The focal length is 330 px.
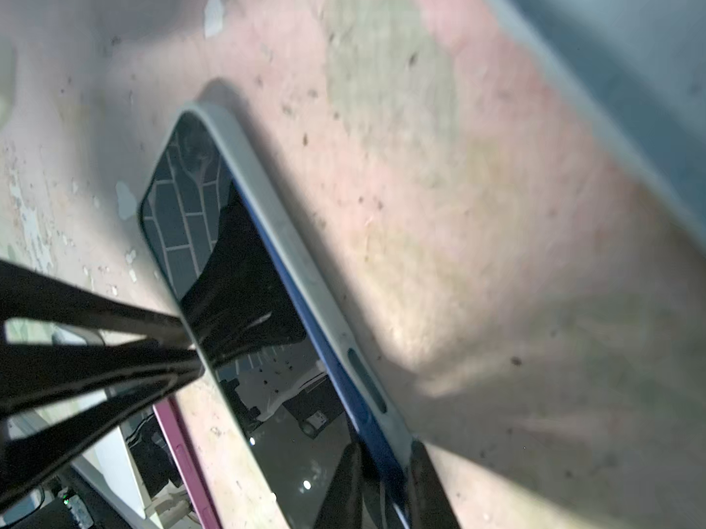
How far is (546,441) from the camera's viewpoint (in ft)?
0.261

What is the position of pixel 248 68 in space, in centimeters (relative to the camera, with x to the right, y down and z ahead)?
(-3.1, -5.6, 10.6)

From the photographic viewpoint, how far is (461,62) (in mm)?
71

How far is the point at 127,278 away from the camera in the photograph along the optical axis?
0.626 ft

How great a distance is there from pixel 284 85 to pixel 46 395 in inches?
3.79

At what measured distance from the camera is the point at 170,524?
251 millimetres

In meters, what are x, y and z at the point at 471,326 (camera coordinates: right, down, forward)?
(0.031, 0.015, 0.084)

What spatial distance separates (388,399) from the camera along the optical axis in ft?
0.344

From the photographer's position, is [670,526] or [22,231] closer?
[670,526]

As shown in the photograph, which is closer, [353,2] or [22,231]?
[353,2]

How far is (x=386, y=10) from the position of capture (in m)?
0.078

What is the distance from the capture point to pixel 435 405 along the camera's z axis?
96 millimetres

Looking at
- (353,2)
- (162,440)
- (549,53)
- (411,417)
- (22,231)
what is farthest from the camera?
(22,231)

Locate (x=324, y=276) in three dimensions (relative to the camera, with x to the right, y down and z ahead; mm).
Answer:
(-9, 4, 109)

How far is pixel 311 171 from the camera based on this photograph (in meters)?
0.102

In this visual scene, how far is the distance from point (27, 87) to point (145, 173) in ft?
0.367

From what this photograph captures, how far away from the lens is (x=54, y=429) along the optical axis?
0.114 meters

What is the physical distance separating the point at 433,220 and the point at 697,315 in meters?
0.055

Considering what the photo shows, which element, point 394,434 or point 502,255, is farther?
point 394,434

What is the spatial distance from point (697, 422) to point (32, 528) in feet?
1.636

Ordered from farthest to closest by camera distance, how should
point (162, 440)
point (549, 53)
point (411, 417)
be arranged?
point (162, 440) > point (411, 417) > point (549, 53)
